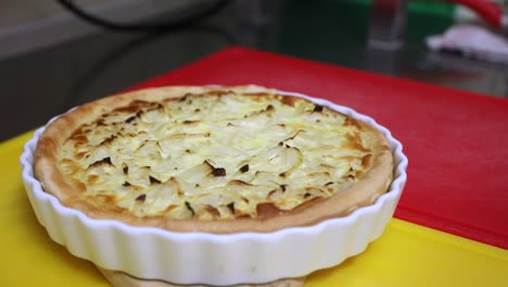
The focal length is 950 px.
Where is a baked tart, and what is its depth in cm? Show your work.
Pixel: (214, 161)
Edge pixels: (38, 154), (390, 164)
Size in pixels = √((390 − 38)² + (164 − 154)²) = 352 px
Physical size ≈ 25.2 cm
Depth = focal length × physical size / size in pixels = 950 × 25.2 / 352 = 68.0 cm
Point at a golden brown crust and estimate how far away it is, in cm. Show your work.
Pixel: (220, 226)
Edge pixels: (38, 154), (383, 190)
Size in pixels = √((383 − 38)² + (190 − 154)²) = 347 px
Physical size ≈ 23.4 cm
Depth = focal length × physical size / size in pixels = 950 × 23.4 / 347 = 64.1 cm
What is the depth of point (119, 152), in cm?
68.8
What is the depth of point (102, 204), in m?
0.62
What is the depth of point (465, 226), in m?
0.70
